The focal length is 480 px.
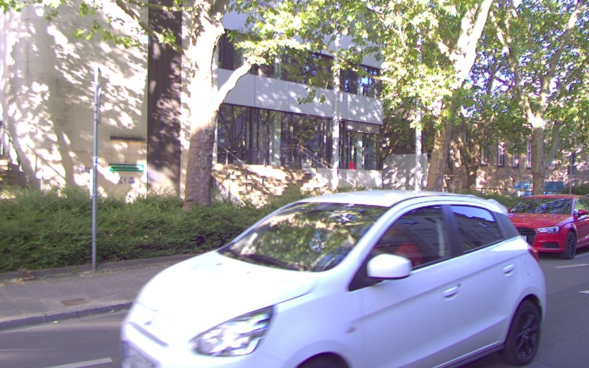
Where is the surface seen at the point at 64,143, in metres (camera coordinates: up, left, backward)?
(1.25, 7.36, -15.11)

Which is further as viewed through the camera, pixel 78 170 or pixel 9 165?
pixel 78 170

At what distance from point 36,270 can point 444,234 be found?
6.18m

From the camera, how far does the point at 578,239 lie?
1109 centimetres

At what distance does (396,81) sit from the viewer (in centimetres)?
1573

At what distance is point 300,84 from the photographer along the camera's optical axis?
93.1 ft

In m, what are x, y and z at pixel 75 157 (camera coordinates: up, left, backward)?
(0.84, 7.09, -15.25)

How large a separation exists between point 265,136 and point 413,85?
1551 centimetres

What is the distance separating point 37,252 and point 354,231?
17.6 feet

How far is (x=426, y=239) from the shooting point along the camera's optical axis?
4.08 meters

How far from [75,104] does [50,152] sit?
170 centimetres

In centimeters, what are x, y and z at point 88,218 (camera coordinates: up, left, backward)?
(-60, 368, -847)

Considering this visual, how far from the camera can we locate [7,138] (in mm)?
13572

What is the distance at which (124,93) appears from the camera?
16349 mm

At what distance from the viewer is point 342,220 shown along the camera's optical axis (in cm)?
478

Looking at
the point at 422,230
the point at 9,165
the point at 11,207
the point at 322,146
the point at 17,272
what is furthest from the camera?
the point at 322,146

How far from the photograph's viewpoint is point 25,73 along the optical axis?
14.7m

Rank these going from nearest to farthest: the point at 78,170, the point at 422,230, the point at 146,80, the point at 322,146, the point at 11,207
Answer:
1. the point at 422,230
2. the point at 11,207
3. the point at 78,170
4. the point at 146,80
5. the point at 322,146

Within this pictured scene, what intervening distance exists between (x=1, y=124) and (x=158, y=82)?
525 cm

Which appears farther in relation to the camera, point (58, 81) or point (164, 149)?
point (164, 149)

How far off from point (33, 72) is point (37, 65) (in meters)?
0.23

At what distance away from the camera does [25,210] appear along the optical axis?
7.51 m

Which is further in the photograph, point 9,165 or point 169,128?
point 169,128
